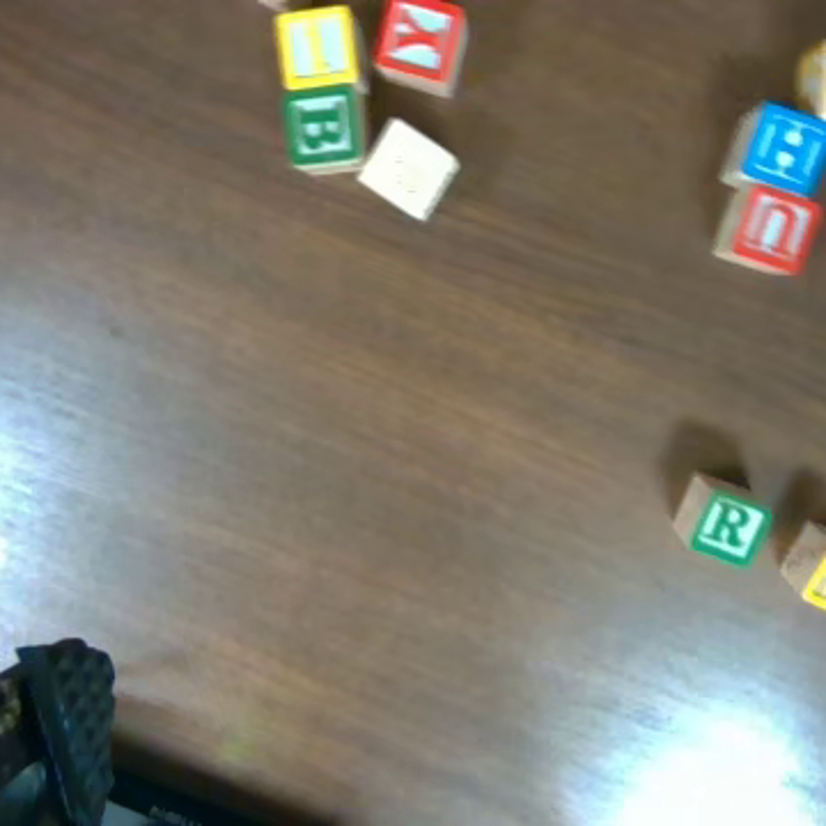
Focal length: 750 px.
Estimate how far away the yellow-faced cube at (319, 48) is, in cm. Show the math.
Actual size ≈ 3.3 cm
Endpoints: (279, 51), (359, 46)
Size in the image = √((359 − 279)² + (51 − 46)²) = 80 px
Depth = focal length × actual size / size in the image = 750 × 3.3 / 80 = 30.9 cm
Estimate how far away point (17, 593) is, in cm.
39.3
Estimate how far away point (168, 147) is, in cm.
34.5
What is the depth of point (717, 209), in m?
0.337
